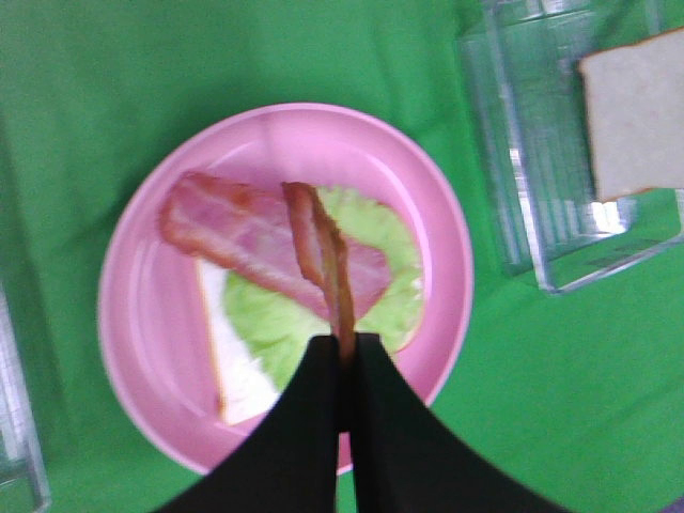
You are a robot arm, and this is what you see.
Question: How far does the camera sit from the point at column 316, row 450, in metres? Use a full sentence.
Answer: The range from the camera to the point at column 316, row 450 is 0.073m.

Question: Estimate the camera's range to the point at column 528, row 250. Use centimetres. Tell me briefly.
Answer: The depth of the point at column 528, row 250 is 38.1cm.

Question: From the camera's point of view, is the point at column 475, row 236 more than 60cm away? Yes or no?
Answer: no

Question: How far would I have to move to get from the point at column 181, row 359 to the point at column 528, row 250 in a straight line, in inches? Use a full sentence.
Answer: A straight line from the point at column 181, row 359 to the point at column 528, row 250 would be 9.7in long.

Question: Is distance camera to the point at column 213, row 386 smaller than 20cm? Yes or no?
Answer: no

